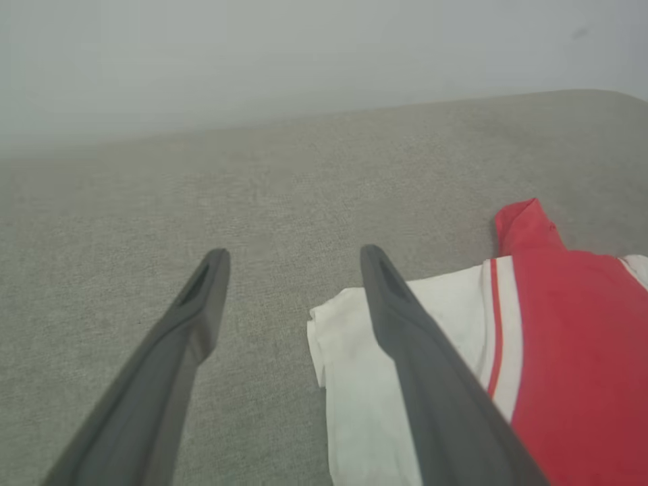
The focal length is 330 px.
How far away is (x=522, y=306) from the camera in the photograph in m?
0.198

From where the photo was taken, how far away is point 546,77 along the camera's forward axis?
0.675 meters

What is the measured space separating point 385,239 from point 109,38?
42.8 centimetres

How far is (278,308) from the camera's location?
21.9 centimetres

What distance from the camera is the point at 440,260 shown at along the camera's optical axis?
254 mm

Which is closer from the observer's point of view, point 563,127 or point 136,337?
point 136,337

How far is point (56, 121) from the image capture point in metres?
0.438

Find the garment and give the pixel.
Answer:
(590, 351)

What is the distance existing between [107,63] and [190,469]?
1.573 feet

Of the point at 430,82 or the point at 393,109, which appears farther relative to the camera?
the point at 430,82

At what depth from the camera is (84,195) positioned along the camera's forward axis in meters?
0.277

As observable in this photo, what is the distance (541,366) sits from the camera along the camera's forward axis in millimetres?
178

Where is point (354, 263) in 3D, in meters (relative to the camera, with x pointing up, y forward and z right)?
(-0.015, 0.246, 0.022)

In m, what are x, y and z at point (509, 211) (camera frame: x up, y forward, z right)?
(0.025, 0.264, 0.146)

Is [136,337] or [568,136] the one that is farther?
[568,136]

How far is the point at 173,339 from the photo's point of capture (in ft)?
0.225

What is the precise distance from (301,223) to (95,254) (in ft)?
0.511

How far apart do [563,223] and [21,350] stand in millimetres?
415
